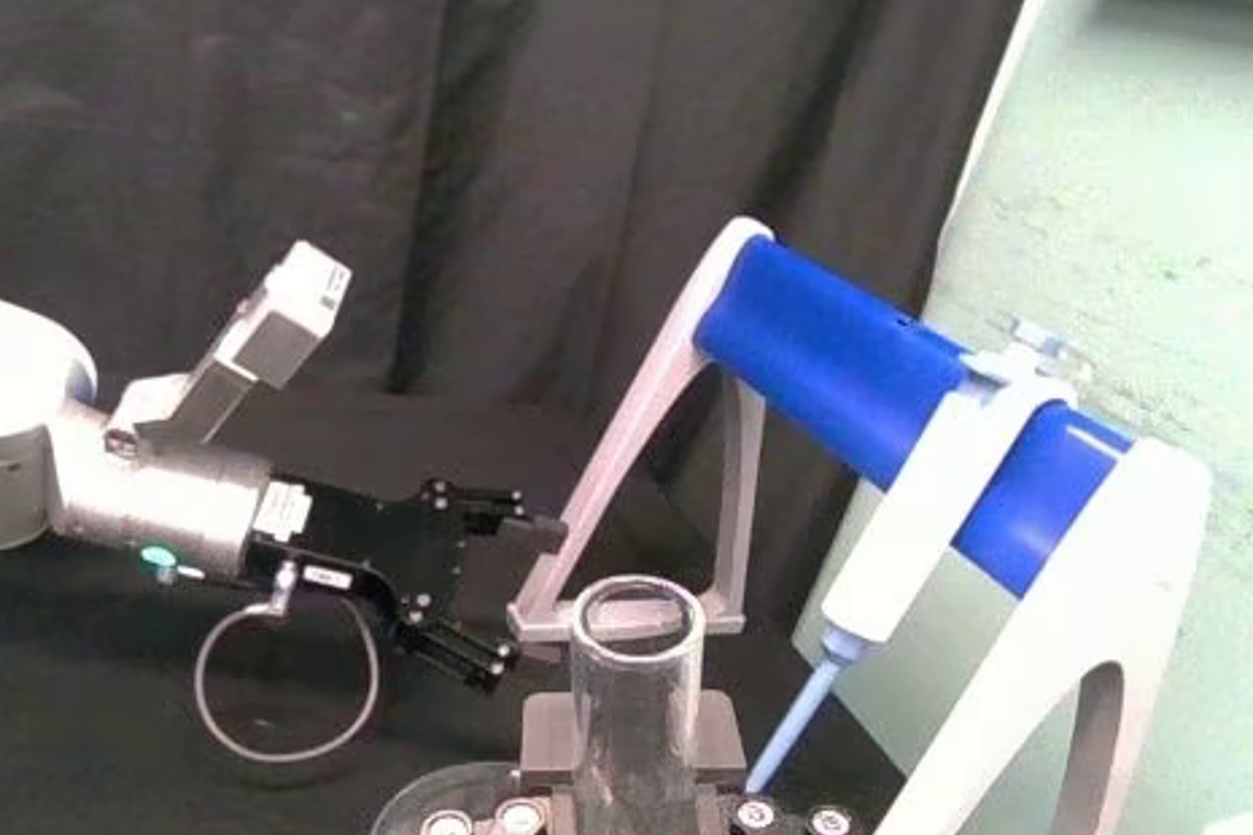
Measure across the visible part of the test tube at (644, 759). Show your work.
Actual size ≈ 1.7 cm
Edges: (575, 759), (691, 759)
Size in pixels = 691 - 575 = 116 px
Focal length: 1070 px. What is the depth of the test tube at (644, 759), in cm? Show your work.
Distance = focal length × actual size / size in pixels = 1070 × 1.7 / 116 = 15.7 cm
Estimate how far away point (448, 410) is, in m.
0.973
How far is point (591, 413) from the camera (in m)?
1.049
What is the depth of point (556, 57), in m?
0.892
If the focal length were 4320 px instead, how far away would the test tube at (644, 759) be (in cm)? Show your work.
Distance = focal length × actual size / size in pixels = 4320 × 1.7 / 116 = 63.3 cm
